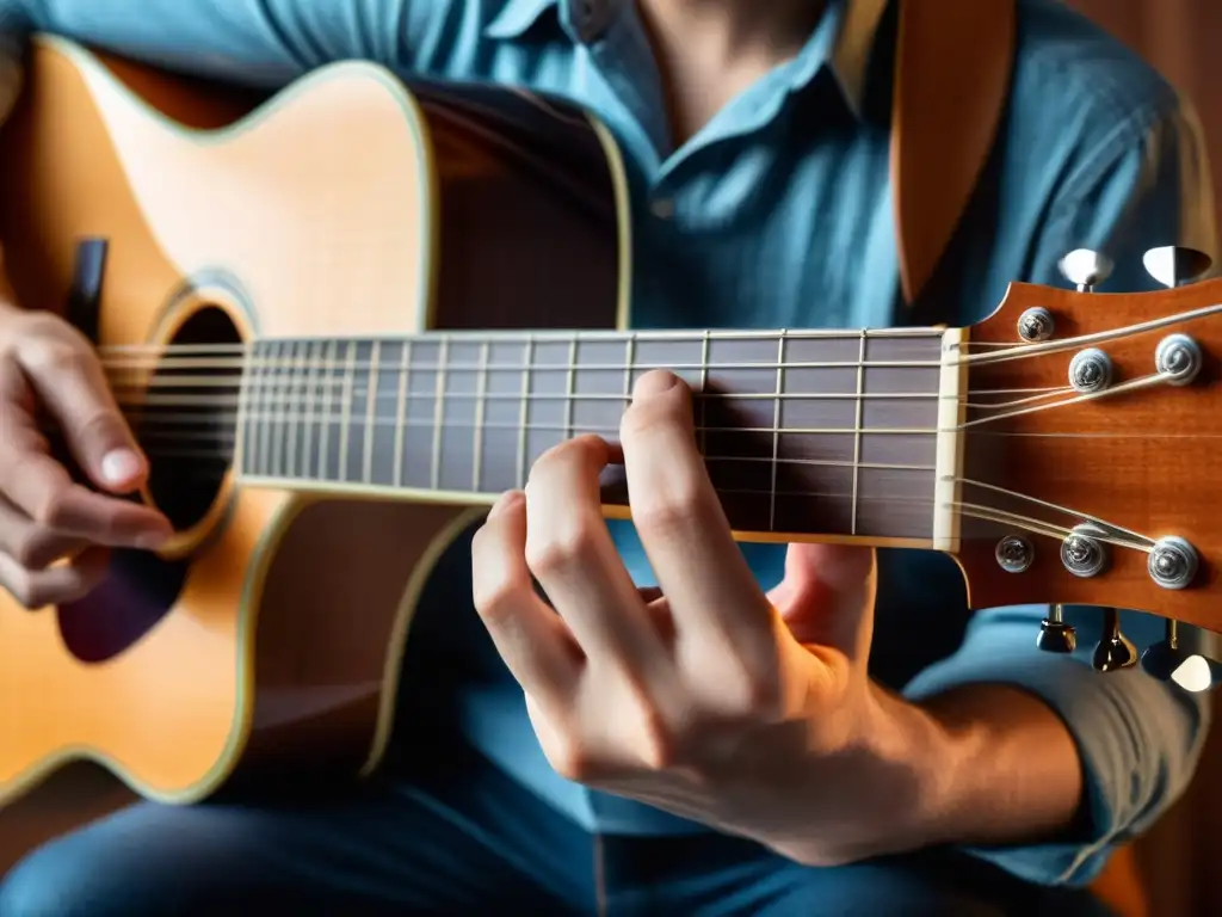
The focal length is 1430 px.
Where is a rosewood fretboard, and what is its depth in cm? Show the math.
Position in the image: (579, 383)
Opposite edges: (242, 402), (936, 426)
Size in pixels = sqrt((936 - 242)^2 + (426 - 402)^2) = 694 px
Physical size ≈ 43.0 cm
Depth = focal length * physical size / size in pixels = 1430 * 43.0 / 694 = 88.6 cm
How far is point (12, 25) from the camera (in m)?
1.27
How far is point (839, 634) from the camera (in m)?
0.88
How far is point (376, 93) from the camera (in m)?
1.06
